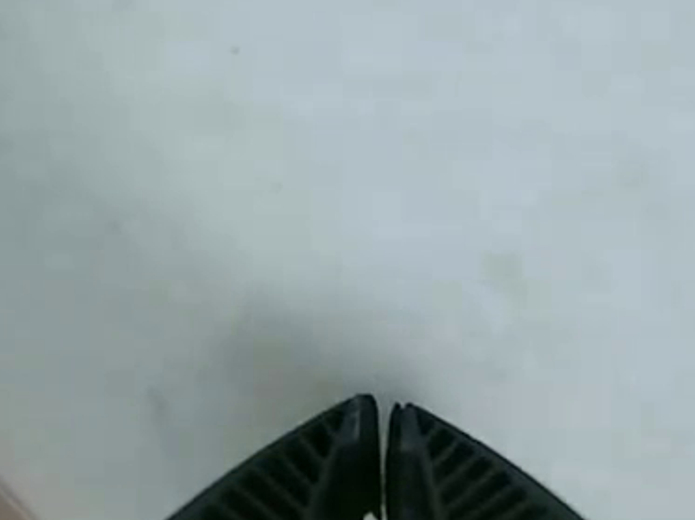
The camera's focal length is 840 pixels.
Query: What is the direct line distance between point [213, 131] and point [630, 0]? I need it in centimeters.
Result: 5.6
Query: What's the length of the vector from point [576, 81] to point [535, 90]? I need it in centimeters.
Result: 0.5
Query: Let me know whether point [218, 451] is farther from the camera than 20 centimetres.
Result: nope
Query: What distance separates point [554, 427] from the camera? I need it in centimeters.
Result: 12.6
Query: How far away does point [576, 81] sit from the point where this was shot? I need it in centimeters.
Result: 10.8
